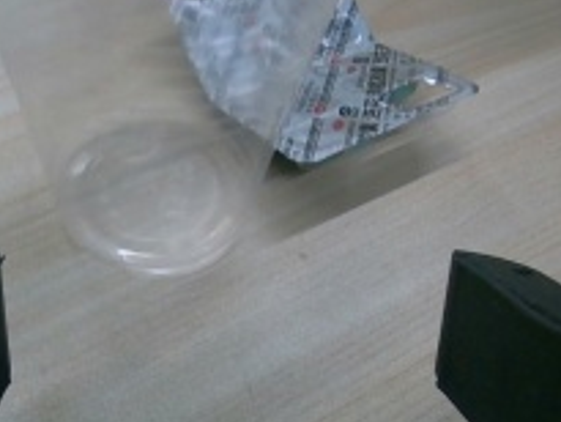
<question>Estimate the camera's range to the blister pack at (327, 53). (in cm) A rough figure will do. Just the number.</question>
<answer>19</answer>
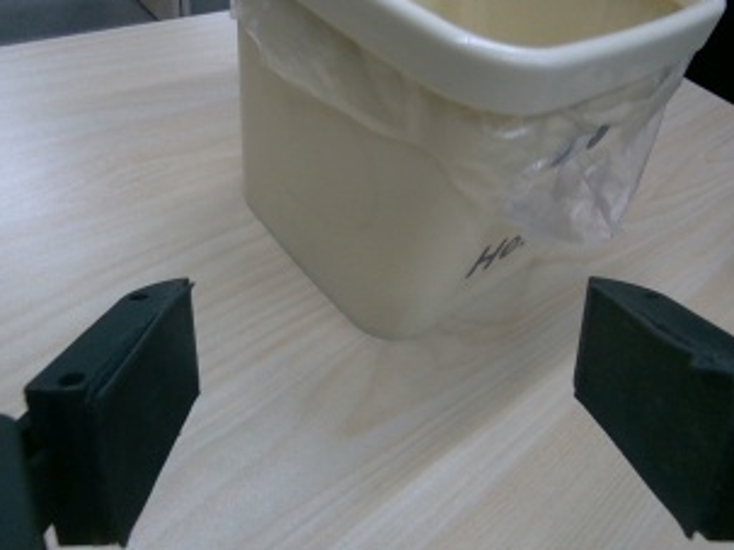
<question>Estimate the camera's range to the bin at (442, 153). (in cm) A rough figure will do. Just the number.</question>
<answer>17</answer>
